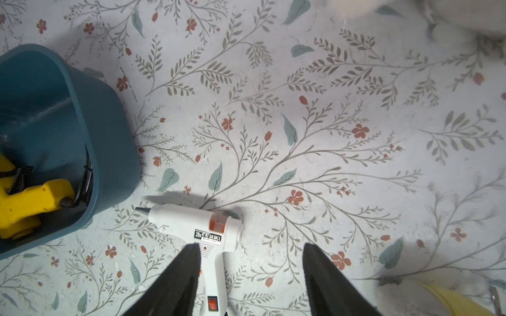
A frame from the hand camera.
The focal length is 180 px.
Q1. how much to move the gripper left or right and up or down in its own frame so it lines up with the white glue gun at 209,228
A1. left 4 cm and down 6 cm

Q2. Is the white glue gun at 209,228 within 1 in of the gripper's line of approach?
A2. no

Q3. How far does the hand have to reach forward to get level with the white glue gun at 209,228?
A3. 7 cm

